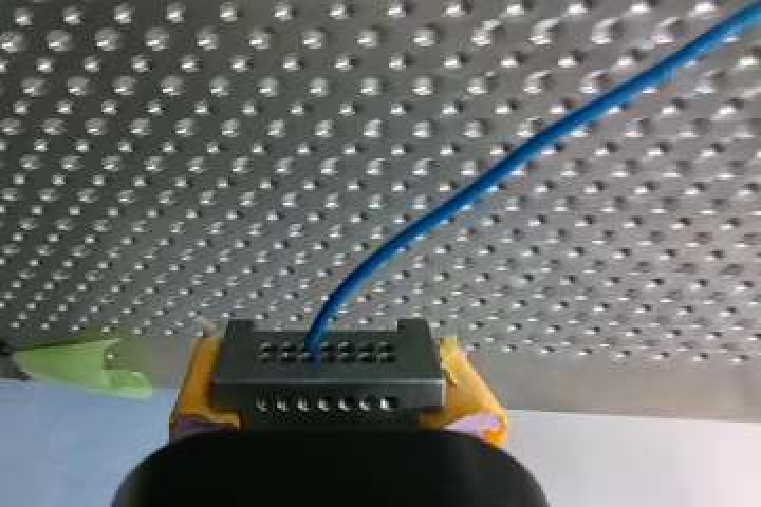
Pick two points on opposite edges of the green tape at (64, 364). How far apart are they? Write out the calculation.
Actual size ~ 3.2 cm
Edge pixels: (80, 386), (88, 342)
Size in pixels = sqrt((88 - 80)**2 + (386 - 342)**2) = 45 px
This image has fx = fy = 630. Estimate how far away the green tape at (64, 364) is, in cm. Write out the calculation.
Distance from the camera = focal length * actual size / size in pixels = 630 * 3.2 / 45 = 44.8 cm
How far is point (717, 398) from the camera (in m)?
0.377
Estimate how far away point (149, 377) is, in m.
0.450
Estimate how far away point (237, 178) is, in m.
0.296
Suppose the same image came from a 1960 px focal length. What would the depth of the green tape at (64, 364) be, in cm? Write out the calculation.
Distance from the camera = focal length * actual size / size in pixels = 1960 * 3.2 / 45 = 139.4 cm
